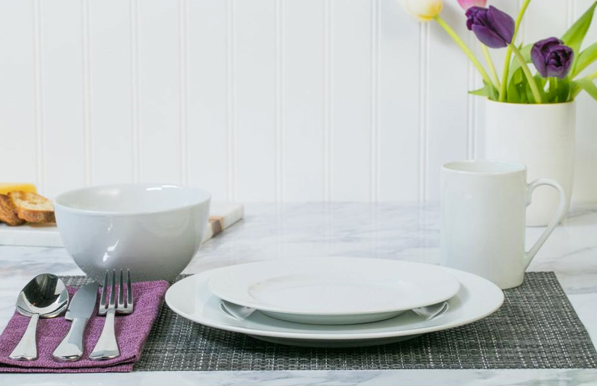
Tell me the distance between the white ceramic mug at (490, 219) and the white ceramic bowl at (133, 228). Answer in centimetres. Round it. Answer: My estimate is 32 centimeters.
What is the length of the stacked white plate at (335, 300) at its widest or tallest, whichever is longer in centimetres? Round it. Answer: 27 centimeters, roughly.
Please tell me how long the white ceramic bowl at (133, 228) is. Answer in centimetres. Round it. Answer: around 13 centimeters
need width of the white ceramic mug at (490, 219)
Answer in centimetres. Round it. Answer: Maybe 11 centimeters.
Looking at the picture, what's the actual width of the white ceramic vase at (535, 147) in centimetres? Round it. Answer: Just about 10 centimeters.
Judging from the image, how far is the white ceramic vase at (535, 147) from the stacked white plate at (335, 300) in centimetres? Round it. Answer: Around 47 centimeters, point to point.
